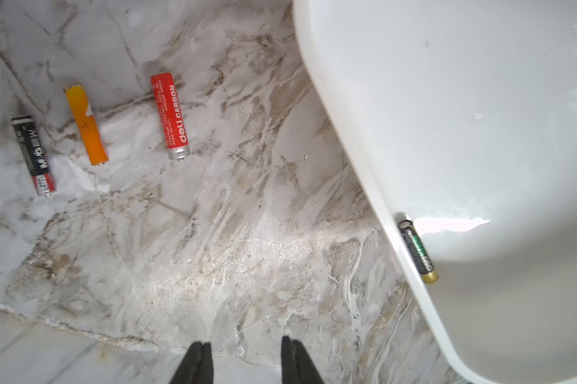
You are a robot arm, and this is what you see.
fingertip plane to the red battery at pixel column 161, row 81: 12 centimetres
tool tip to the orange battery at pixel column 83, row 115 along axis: 11 centimetres
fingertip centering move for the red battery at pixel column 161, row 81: left: 5 centimetres, then up: 6 centimetres
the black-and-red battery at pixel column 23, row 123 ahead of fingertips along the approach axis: 10 centimetres
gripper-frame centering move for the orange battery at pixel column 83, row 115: left: 9 centimetres, then up: 4 centimetres
